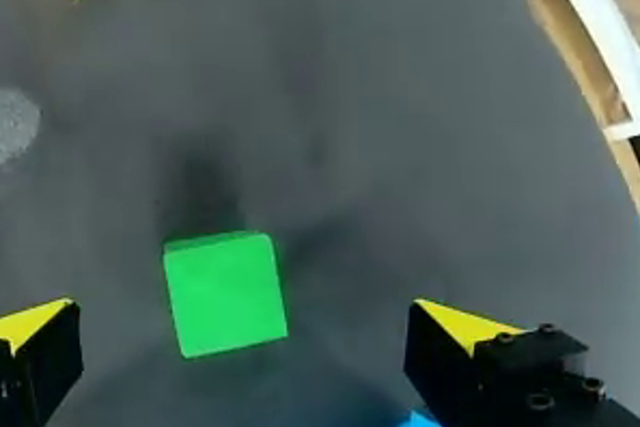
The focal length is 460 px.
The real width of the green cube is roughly 0.030 m.
